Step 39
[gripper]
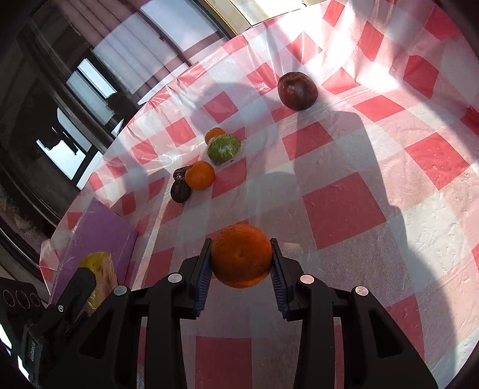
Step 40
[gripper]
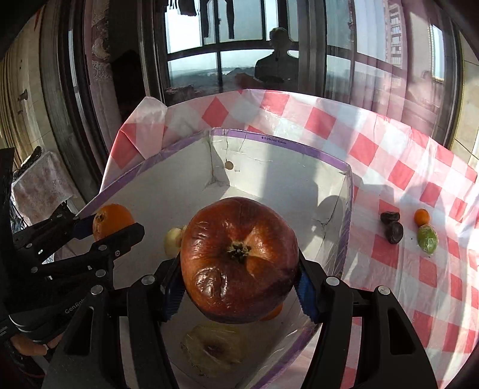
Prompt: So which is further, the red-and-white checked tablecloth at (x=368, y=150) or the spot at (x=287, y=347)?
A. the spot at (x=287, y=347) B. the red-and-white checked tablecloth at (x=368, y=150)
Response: B.

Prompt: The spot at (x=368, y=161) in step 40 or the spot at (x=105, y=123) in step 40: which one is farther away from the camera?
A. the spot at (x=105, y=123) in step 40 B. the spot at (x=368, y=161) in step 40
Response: A.

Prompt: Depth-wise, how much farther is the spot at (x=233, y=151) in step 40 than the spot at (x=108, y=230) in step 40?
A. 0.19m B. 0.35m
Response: A.

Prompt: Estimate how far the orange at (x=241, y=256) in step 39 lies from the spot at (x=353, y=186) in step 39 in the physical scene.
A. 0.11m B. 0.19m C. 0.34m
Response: A.

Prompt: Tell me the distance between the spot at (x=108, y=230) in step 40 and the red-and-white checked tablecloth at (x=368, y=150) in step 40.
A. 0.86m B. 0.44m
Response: B.

